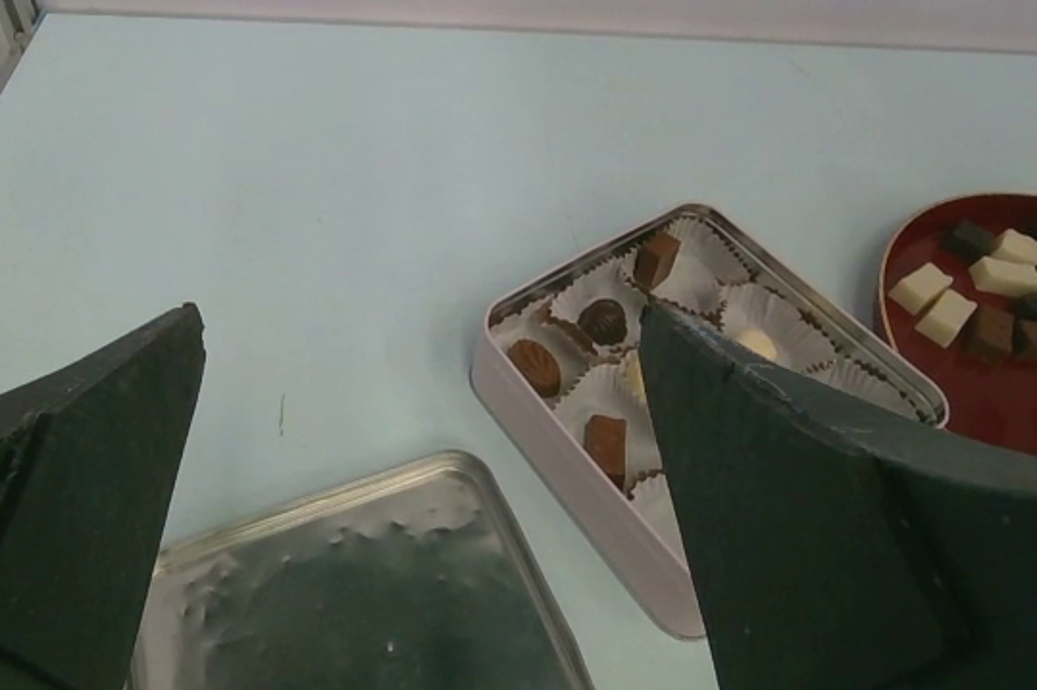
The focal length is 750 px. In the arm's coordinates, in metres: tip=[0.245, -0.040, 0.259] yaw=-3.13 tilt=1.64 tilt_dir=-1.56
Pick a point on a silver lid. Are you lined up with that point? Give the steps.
Silver lid: at (362, 596)
Going straight down, the gripper lands at: (393, 663)
Gap right in the picture: about -0.016 m
Gap up in the picture: about 0.027 m
Picture right, in the arm's axes = (cos(yaw), sin(yaw)) = (cos(-3.13), sin(-3.13)) = (-1.000, -0.012)
Picture up, in the arm's axes = (-sin(yaw), cos(yaw)) = (0.012, -1.000)
Move = gap right * picture right + gap up * picture up = -0.016 * (-1.000, -0.012) + 0.027 * (0.012, -1.000) = (0.016, -0.027) m
New position = tip + move = (0.245, -0.040) + (0.016, -0.027) = (0.261, -0.067) m
Length of the move = sqrt(0.016^2 + (-0.027)^2) = 0.031 m
Lined up (within 0.02 m)? 0.031 >= 0.02, so no
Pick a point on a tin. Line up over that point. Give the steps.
Tin: at (576, 483)
Going straight down, the gripper lands at: (393, 663)
Gap right in the picture: about 0.086 m
Gap up in the picture: about 0.073 m
Picture right, in the arm's axes = (cos(yaw), sin(yaw)) = (cos(-3.13), sin(-3.13)) = (-1.000, -0.012)
Picture up, in the arm's axes = (-sin(yaw), cos(yaw)) = (0.012, -1.000)
Move = gap right * picture right + gap up * picture up = 0.086 * (-1.000, -0.012) + 0.073 * (0.012, -1.000) = (-0.085, -0.074) m
New position = tip + move = (0.245, -0.040) + (-0.085, -0.074) = (0.160, -0.114) m
Length of the move = sqrt((-0.085)^2 + (-0.074)^2) = 0.113 m
Lined up already (within 0.02 m)? 0.113 >= 0.02, so no
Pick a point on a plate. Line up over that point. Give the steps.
Plate: at (984, 402)
Going straight down, the gripper lands at: (393, 663)
Gap right in the picture: about 0.345 m
Gap up in the picture: about 0.140 m
Picture right, in the arm's axes = (cos(yaw), sin(yaw)) = (cos(-3.13), sin(-3.13)) = (-1.000, -0.012)
Picture up, in the arm's axes = (-sin(yaw), cos(yaw)) = (0.012, -1.000)
Move = gap right * picture right + gap up * picture up = 0.345 * (-1.000, -0.012) + 0.140 * (0.012, -1.000) = (-0.343, -0.144) m
New position = tip + move = (0.245, -0.040) + (-0.343, -0.144) = (-0.098, -0.184) m
Length of the move = sqrt((-0.343)^2 + (-0.144)^2) = 0.372 m
Lined up already (within 0.02 m)? 0.372 >= 0.02, so no
